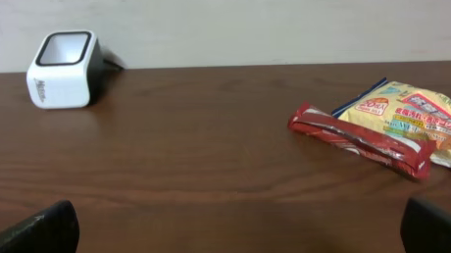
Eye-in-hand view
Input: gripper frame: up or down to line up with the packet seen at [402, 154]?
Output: It's down in the gripper's frame.
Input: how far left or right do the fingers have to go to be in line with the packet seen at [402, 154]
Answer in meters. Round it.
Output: For the packet seen at [402, 154]: 0.17 meters right.
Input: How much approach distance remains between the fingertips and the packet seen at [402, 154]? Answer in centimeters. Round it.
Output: Around 21 centimeters to go.
